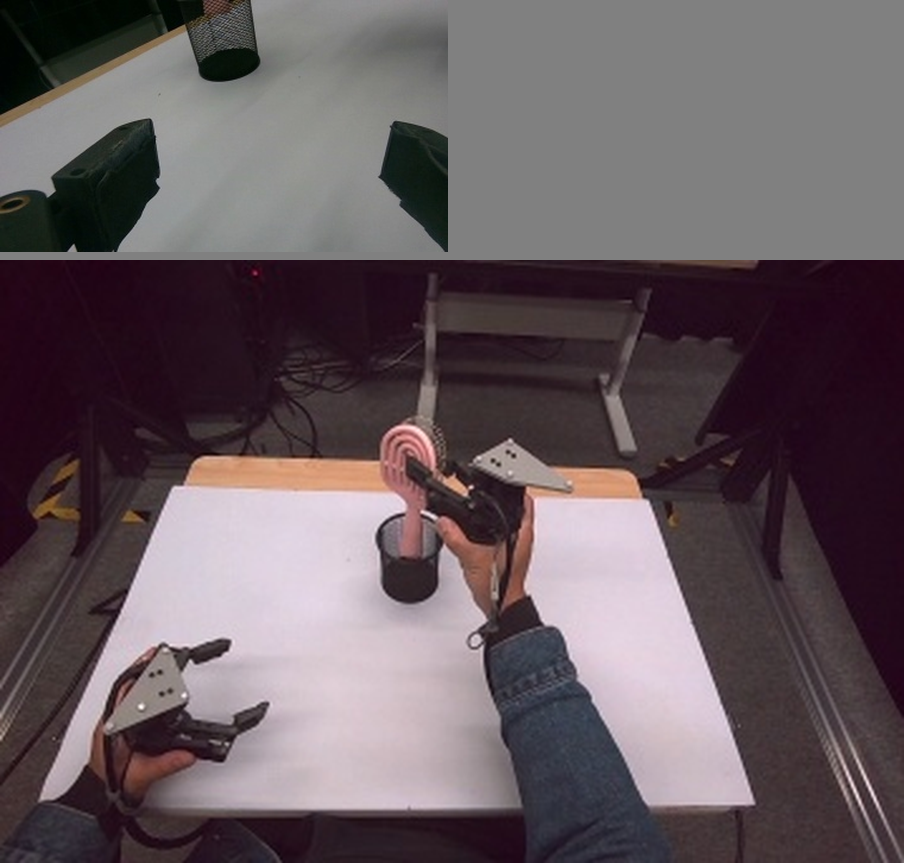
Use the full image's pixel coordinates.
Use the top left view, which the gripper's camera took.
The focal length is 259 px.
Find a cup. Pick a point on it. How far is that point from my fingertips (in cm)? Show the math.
Where the fingertips would meet: at (274, 147), depth: about 11.2 cm
Cup: at (227, 40), depth: about 29.5 cm
Forward = object depth - fingertip depth = 29.5 - 11.2 = 18.3 cm
Right of the fingertips: about -3.8 cm
Down from the fingertips: about -11.9 cm
Distance = sqrt(forward^2 + right^2 + down^2) = sqrt(18.3^2 + (-3.8)^2 + (-11.9)^2) = 22.2 cm
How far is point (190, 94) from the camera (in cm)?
31.2
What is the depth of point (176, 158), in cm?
23.2
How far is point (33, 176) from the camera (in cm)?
24.3
